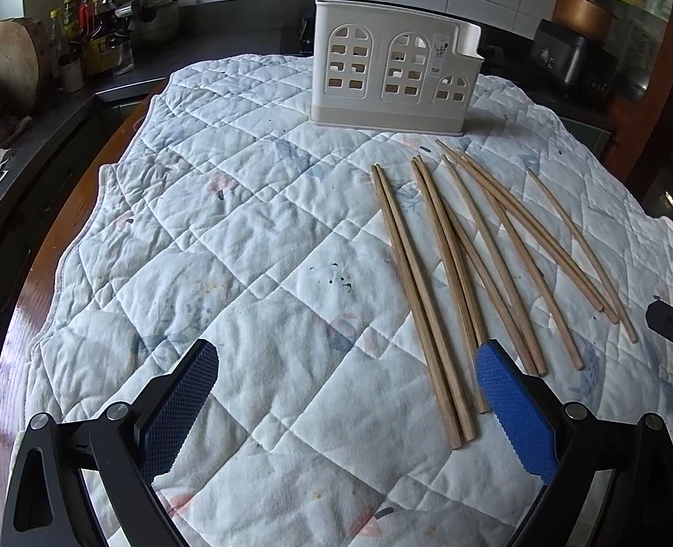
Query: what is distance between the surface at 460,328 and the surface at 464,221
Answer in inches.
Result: 4.2 inches
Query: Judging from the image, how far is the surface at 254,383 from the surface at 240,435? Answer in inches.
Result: 1.2 inches
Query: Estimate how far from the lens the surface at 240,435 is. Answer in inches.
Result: 5.8 inches
